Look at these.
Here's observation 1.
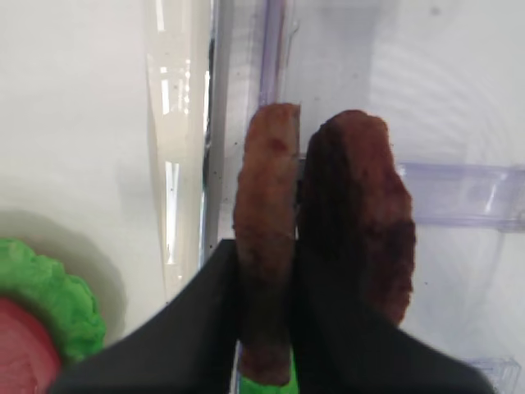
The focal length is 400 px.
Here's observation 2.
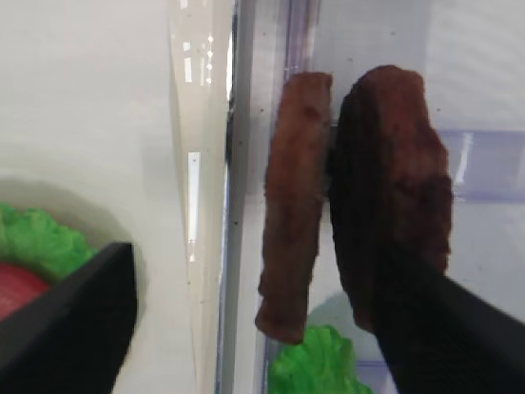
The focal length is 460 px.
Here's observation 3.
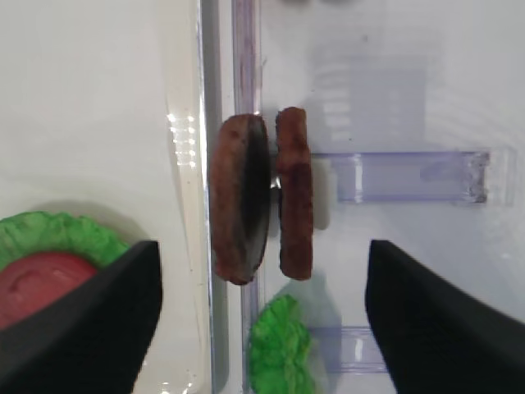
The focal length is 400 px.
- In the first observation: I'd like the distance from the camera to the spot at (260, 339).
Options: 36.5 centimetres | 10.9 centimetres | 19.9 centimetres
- 10.9 centimetres
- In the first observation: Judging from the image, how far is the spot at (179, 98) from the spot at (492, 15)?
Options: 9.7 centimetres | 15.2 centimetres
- 15.2 centimetres
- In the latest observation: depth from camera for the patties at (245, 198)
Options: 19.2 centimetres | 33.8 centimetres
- 19.2 centimetres
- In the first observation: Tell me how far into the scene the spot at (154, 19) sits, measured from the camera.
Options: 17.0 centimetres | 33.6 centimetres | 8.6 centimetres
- 17.0 centimetres
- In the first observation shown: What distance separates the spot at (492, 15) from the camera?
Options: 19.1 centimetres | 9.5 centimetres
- 19.1 centimetres
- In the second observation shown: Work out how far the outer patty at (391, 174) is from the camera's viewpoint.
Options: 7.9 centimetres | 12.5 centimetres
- 12.5 centimetres
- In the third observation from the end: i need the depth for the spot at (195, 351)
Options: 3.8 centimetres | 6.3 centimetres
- 6.3 centimetres
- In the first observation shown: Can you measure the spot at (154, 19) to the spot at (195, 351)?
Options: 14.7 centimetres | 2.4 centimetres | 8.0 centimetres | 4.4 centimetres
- 14.7 centimetres
